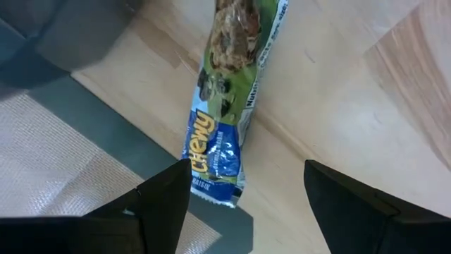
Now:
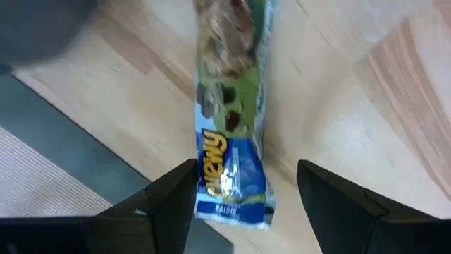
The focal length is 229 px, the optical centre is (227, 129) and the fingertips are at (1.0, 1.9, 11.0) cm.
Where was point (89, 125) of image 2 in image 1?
[122, 108]
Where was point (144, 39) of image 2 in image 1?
[173, 35]
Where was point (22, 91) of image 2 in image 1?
[74, 87]
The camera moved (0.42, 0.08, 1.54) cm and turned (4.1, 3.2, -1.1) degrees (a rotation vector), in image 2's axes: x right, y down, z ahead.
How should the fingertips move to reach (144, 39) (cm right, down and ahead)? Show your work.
Same point in image 1: (173, 35)
Lens distortion: small
Corrected for the turn = (173, 35) rotated by (-4.1, -3.2, 1.1) degrees = (163, 51)
Parallax in x = 163 - 144 = 19 px
Pixels from centre = 163 - 227 = -64 px
Depth = (focal length · move right - pixels from centre · move ahead) / parallax = (229 · 0.42 - (-64) · 1.54) / 19 = (96.18 - (-98.56)) / 19 = 194.74 / 19 = 10.2 cm
Right of the camera = (x - centre x) · depth / focal length = (144 - 227) · 10.2 / 229 = -3.7 cm
Down from the camera = (y - centre y) · depth / focal length = (39 - 129) · 10.2 / 229 = -4.0 cm
From the fingertips = (right, down, depth) - fingertips = (-3.7, -4.0, 10.2) - (1.0, 1.9, 11.0) = (-4.7, -5.9, -0.8) cm
Is that point where the fingertips would close? no
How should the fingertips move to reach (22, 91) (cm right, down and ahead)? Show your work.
Same point in image 1: (74, 87)
Lens distortion: small
Corrected for the turn = (74, 87) rotated by (-4.1, -3.2, 1.1) degrees = (57, 99)
Parallax in x = 57 - 22 = 35 px
Pixels from centre = 57 - 227 = -170 px
Depth = (focal length · move right - pixels from centre · move ahead) / parallax = (229 · 0.42 - (-170) · 1.54) / 35 = (96.18 - (-261.8)) / 35 = 357.98 / 35 = 10.2 cm
Right of the camera ≈ -9.3 cm
Down from the camera ≈ -1.7 cm
From the fingertips = (right, down, depth) - fingertips = (-9.3, -1.7, 10.2) - (1.0, 1.9, 11.0) = (-10.3, -3.6, -0.8) cm
Is that point where the fingertips would close? no
